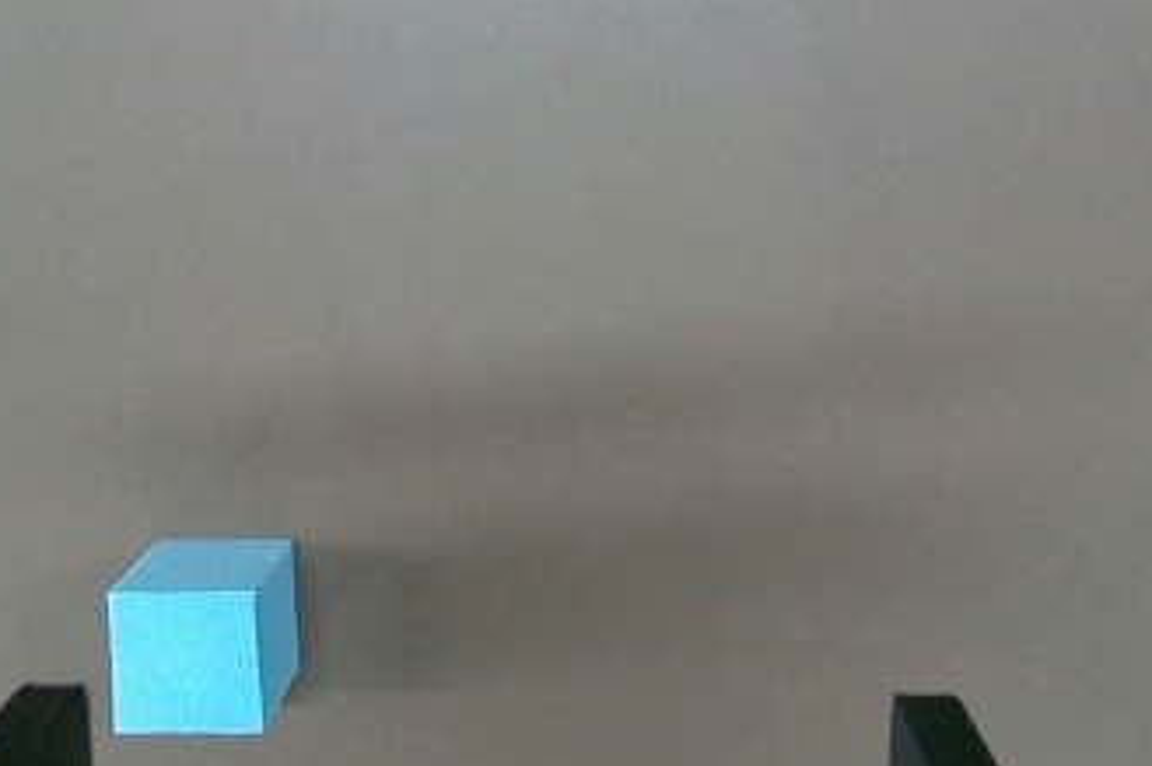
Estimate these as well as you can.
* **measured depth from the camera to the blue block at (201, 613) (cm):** 52.8
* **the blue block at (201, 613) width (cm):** 7.6
